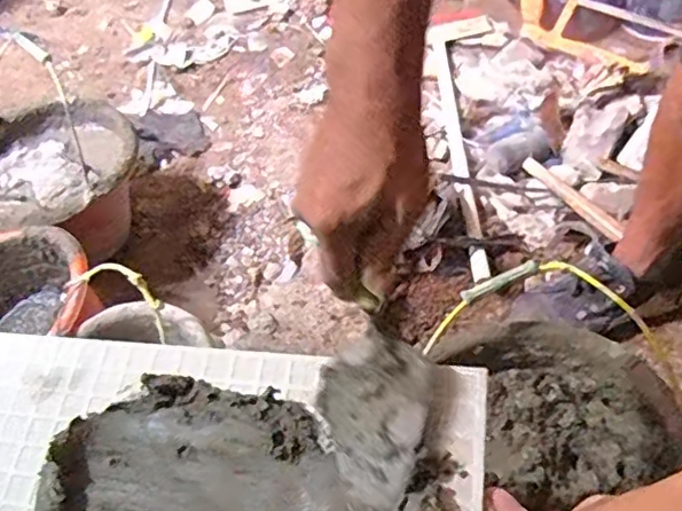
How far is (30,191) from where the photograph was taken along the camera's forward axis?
3.301ft

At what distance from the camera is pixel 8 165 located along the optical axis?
3.358 feet

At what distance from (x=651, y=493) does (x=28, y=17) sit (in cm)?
167.1

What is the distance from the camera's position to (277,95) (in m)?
1.390

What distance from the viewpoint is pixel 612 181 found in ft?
3.515

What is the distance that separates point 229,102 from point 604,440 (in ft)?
3.301

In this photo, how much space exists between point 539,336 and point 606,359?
0.215 feet

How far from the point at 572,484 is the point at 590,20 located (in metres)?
1.011

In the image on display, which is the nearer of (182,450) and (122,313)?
(182,450)

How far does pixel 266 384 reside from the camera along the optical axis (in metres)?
0.514

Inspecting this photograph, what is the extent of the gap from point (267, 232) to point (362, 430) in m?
0.729

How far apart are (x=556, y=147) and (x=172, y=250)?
2.258 feet

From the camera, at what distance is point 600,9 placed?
4.410ft

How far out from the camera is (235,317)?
3.466 feet

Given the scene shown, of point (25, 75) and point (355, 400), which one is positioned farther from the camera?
point (25, 75)

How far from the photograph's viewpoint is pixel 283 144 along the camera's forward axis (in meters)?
1.277

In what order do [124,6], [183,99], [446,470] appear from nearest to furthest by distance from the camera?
[446,470] → [183,99] → [124,6]

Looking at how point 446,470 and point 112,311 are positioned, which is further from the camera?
point 112,311

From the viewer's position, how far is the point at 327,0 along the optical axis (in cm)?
156.8

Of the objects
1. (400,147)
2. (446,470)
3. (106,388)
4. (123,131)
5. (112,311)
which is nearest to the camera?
(400,147)

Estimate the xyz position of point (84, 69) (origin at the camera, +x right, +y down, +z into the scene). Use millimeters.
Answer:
(-588, -423, 1443)

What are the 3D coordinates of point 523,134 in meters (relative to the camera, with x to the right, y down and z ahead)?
(0.302, -0.201, 1.144)

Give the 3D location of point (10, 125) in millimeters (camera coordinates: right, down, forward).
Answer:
(-562, -221, 1056)
